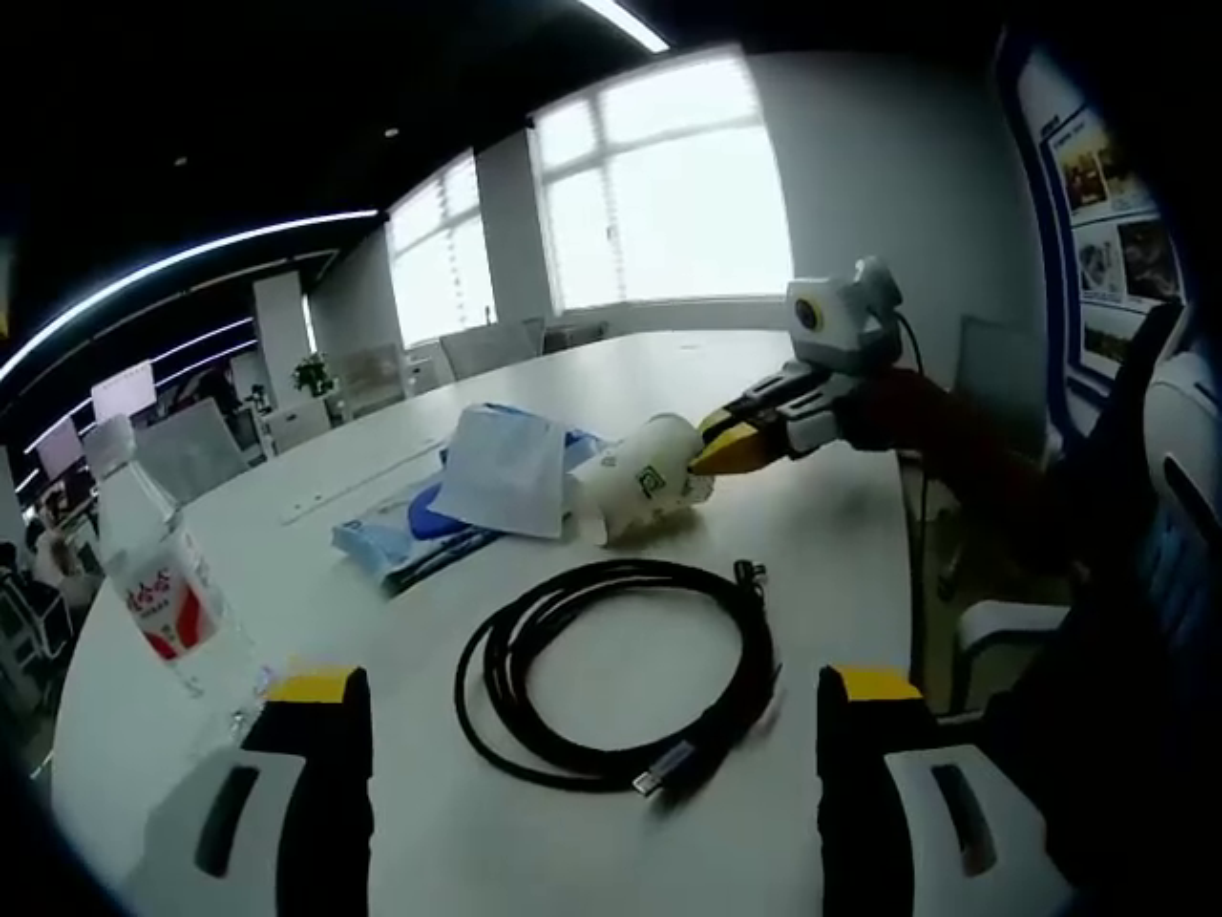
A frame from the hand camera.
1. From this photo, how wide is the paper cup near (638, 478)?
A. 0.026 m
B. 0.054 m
B
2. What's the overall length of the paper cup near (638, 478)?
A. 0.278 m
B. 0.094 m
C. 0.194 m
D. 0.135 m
B
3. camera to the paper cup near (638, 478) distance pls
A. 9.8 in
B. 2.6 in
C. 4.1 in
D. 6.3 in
A
